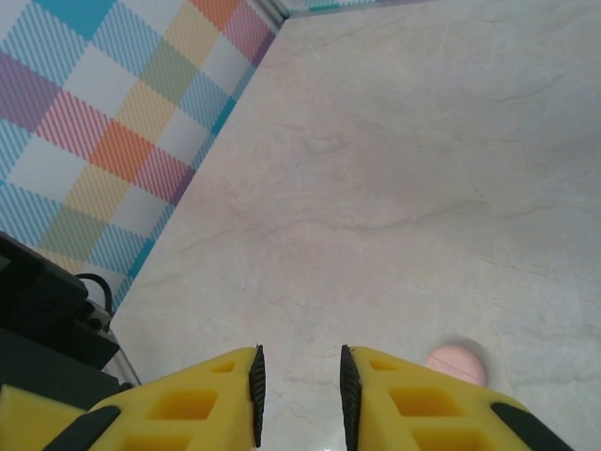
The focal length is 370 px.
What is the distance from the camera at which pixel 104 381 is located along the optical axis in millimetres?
134

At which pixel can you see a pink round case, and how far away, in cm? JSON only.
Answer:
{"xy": [456, 364], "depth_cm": 30.4}

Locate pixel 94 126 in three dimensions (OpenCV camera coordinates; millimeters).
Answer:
(-352, -176, 640)

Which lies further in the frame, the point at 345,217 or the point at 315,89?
the point at 315,89

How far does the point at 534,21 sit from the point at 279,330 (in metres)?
0.46

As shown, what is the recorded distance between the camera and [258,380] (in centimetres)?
8.4

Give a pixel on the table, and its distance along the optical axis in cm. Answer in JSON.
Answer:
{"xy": [423, 189], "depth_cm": 41.0}

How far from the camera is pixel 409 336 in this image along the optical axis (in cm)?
35.7

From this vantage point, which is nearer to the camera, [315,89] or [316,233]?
[316,233]

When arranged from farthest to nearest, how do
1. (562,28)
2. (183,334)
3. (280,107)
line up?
(280,107), (183,334), (562,28)

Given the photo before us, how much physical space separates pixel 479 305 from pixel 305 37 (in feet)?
1.86

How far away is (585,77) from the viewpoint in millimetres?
351

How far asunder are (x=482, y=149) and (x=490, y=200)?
0.06 metres

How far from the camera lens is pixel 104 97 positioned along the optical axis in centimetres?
63.8

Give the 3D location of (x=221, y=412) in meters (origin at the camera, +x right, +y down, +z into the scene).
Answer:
(-0.012, 0.031, 0.061)

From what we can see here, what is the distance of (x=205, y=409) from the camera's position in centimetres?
6.9

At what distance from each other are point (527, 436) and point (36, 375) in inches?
4.91

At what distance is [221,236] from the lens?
1.967ft

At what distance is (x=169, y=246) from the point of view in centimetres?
68.1
